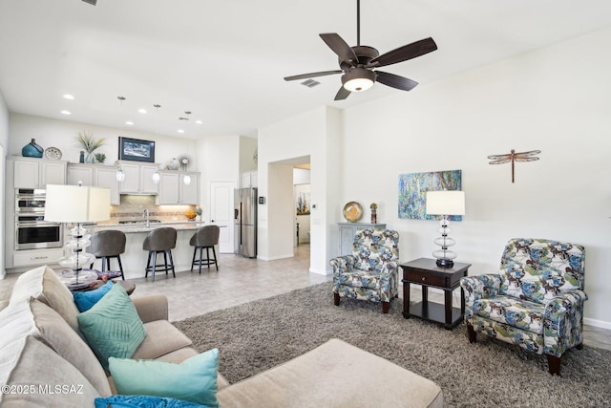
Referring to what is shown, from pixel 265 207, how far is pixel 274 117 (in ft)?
6.86

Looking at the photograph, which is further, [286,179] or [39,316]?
[286,179]

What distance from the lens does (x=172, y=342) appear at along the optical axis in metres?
1.84

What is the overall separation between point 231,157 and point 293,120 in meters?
2.66

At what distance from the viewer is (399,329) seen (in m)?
3.15

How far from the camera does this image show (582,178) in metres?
3.34

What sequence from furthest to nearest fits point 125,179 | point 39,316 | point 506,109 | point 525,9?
point 125,179 > point 506,109 > point 525,9 > point 39,316

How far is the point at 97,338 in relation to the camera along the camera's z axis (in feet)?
4.91

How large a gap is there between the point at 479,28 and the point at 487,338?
324cm

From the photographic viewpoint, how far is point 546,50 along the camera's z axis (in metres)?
3.60

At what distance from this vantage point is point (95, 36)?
3387 millimetres

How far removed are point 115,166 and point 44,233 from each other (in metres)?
2.00

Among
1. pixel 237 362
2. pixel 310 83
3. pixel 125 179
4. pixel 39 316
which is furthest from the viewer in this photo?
pixel 125 179

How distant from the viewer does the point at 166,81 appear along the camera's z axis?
461 centimetres

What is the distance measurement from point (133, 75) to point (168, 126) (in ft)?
9.67

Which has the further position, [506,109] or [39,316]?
[506,109]

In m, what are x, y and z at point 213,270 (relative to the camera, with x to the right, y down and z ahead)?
(-1.83, 1.33, 5.94)

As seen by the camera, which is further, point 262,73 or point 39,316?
point 262,73

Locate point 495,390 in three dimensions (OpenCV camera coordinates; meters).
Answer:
(1.35, 1.32, 2.12)

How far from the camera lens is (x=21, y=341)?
0.85 m

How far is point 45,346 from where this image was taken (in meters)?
0.89

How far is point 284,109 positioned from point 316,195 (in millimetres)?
1802

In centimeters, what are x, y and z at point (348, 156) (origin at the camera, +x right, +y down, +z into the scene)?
(84, -92, 575)
